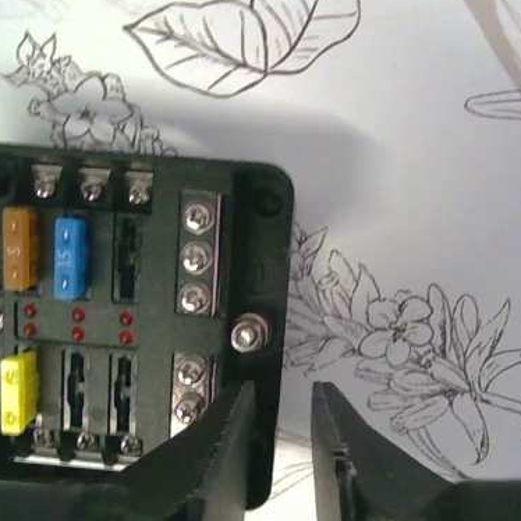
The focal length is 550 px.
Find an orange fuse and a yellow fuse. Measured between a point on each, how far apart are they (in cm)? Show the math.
Orange fuse: at (21, 220), depth: about 12.9 cm
Yellow fuse: at (21, 367), depth: about 13.7 cm
Gap across the image: about 3.5 cm
Depth gap = 13.7 - 12.9 = 0.8 cm
Straight-line distance = sqrt(gap across the image^2 + depth gap^2) = sqrt(3.5^2 + 0.8^2) = 3.6 cm
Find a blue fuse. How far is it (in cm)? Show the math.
Position in the image: (70, 233)
Edges: (71, 218), (71, 300)
Size in the image = 300 - 218 = 82 px
Physical size: about 1.9 cm
Distance = focal length * physical size / size in the image = 550 * 1.9 / 82 = 12.7 cm
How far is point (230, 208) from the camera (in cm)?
13.3
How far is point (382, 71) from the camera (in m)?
0.151
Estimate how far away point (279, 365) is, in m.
0.151
